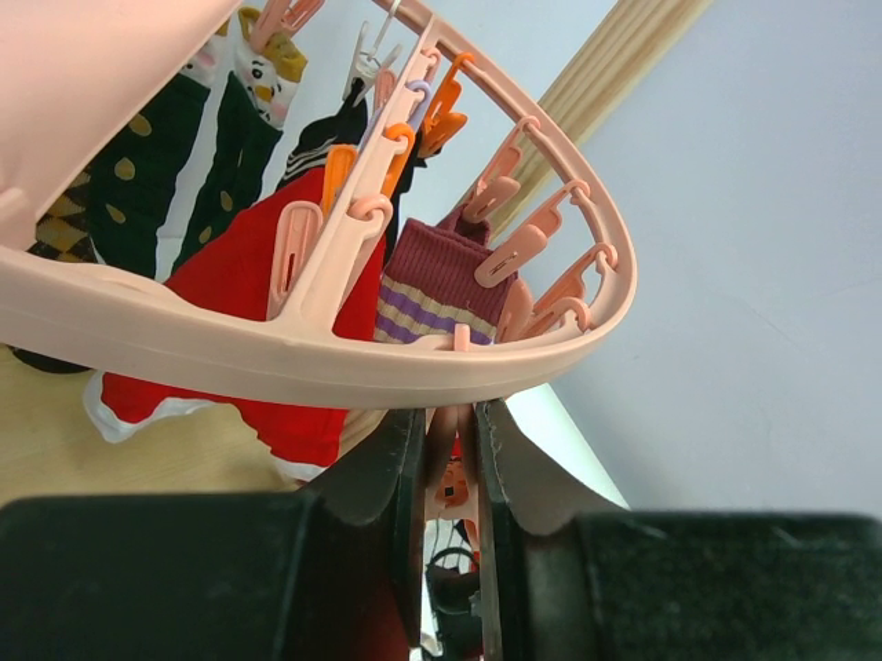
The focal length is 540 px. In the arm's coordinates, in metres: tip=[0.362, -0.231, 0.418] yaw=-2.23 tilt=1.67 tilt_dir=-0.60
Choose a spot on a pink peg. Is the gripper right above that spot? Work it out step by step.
Pink peg: at (455, 420)
Spot straight below the gripper: (451, 400)
Error right in the picture ≈ -0.006 m
Error up in the picture ≈ -0.016 m
Picture right, in the arm's axes = (cos(yaw), sin(yaw)) = (cos(-2.23), sin(-2.23)) = (-0.612, -0.790)
Picture up, in the arm's axes = (-sin(yaw), cos(yaw)) = (0.790, -0.612)
Move = error right × picture right + error up × picture up = -0.006 × (-0.612, -0.790) + (-0.016) × (0.790, -0.612) = (-0.009, 0.015) m
New position = tip + move = (0.362, -0.231) + (-0.009, 0.015) = (0.353, -0.216) m
Length of the move = √((-0.009)² + 0.015²) = 0.017 m
Lined up (within 0.02 m)? 0.017 < 0.02, so yes
